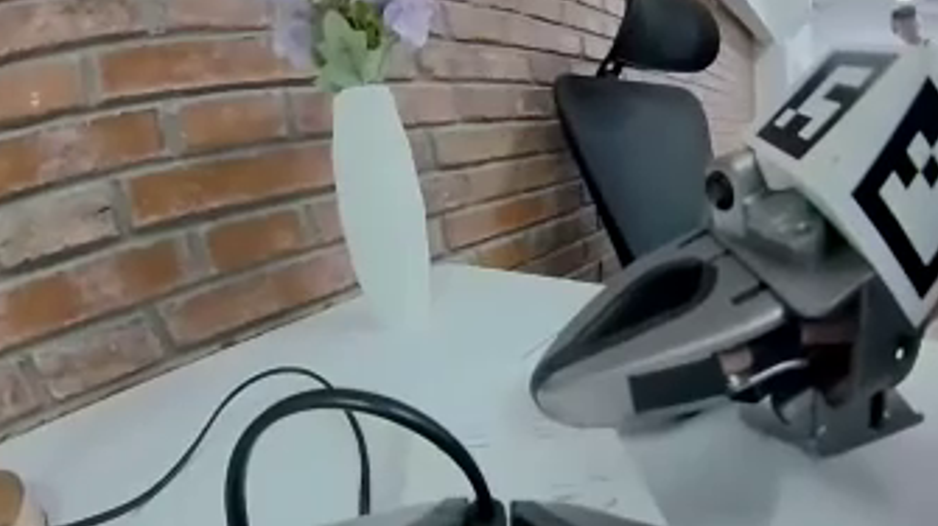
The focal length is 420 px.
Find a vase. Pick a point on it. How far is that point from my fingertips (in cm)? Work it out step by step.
Where the fingertips would meet: pixel (518, 488), depth: about 11.0 cm
Vase: pixel (373, 166), depth: about 33.7 cm
Forward = object depth - fingertip depth = 33.7 - 11.0 = 22.7 cm
Right of the fingertips: about -10.4 cm
Down from the fingertips: about -15.9 cm
Straight-line distance = sqrt(forward^2 + right^2 + down^2) = sqrt(22.7^2 + (-10.4)^2 + (-15.9)^2) = 29.6 cm
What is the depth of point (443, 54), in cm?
53.5
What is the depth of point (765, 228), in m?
0.14
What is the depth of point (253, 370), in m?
0.33
